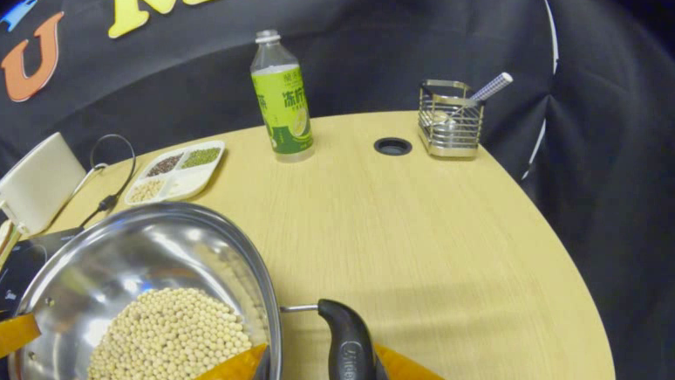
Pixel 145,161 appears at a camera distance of 0.500 m.
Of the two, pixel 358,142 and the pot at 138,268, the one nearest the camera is the pot at 138,268.
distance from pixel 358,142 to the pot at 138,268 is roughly 0.358 m
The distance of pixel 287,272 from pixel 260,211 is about 0.106 m.
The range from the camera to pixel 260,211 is 0.317 m.
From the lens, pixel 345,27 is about 0.530 m away.
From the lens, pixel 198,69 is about 0.541 m away.
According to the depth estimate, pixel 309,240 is 0.271 m from the camera.
